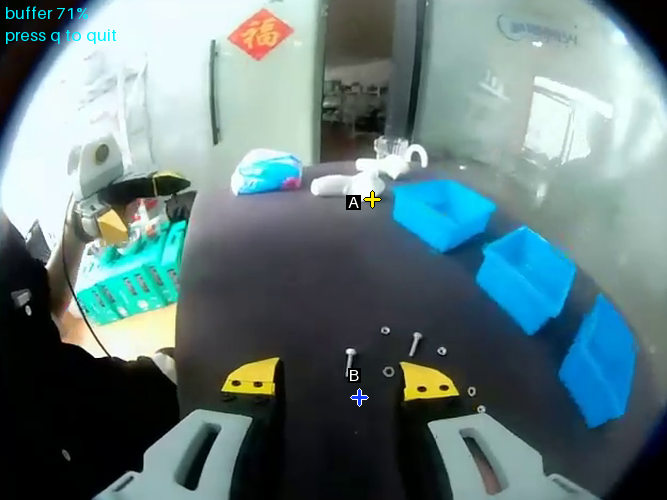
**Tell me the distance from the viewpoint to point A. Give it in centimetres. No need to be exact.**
42

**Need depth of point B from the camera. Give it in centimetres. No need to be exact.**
15

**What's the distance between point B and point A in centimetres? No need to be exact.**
35

